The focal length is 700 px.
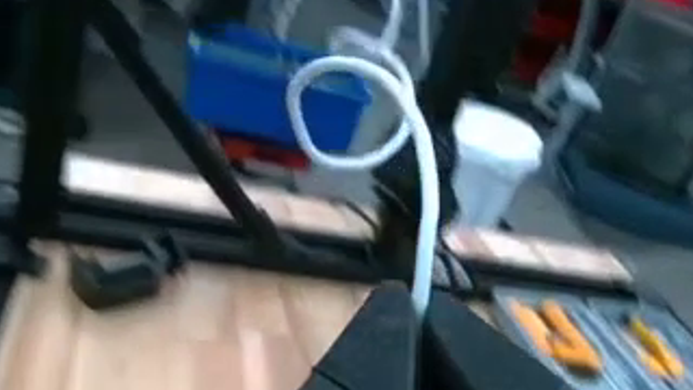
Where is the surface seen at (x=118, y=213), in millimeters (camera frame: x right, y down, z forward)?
(-224, 18, 689)

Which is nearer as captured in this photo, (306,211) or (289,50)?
(306,211)

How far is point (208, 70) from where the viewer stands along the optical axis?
2037mm

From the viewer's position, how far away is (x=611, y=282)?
88.9 centimetres

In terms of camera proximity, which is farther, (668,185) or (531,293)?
(668,185)

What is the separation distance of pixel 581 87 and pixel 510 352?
2271mm

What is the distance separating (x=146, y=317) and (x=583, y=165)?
6.667ft

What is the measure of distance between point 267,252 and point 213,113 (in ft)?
4.833

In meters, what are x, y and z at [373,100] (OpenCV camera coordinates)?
(0.091, -0.313, 2.338)

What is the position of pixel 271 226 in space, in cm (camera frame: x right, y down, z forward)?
(-7.3, 3.1, 68.9)

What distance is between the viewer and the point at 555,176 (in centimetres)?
235.0

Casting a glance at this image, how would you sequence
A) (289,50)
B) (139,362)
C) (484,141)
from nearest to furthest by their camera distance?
(139,362)
(484,141)
(289,50)

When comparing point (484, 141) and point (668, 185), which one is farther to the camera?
point (668, 185)

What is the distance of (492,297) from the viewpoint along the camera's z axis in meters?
0.761

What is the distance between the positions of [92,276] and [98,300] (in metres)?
0.021

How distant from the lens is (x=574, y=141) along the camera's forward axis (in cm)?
252.5

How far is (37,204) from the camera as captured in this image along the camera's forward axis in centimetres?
61.9

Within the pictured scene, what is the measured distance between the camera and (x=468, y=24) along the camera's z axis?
0.634 metres

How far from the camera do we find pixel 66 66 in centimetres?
56.8

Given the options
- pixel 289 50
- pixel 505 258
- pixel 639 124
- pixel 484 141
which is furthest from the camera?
pixel 639 124

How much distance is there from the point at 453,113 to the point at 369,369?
0.614m

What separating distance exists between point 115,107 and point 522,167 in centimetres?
166.1

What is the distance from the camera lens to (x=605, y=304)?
82.4cm
